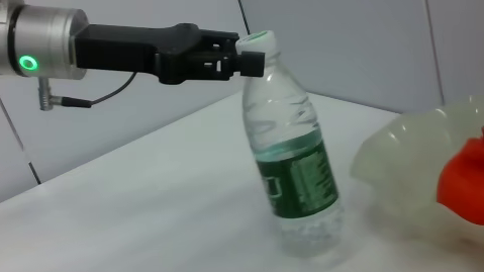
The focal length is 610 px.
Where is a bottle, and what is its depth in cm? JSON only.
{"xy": [281, 120], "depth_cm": 48.9}
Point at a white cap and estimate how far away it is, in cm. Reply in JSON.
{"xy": [263, 41], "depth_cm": 47.8}
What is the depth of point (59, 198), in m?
0.843
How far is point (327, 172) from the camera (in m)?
0.507
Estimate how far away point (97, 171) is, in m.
0.897
